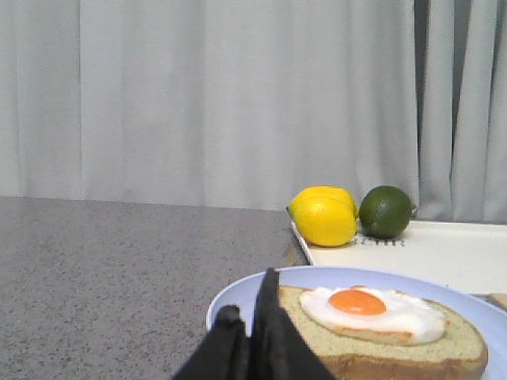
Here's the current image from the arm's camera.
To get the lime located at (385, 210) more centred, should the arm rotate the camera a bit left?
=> no
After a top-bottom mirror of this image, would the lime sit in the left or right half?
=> right
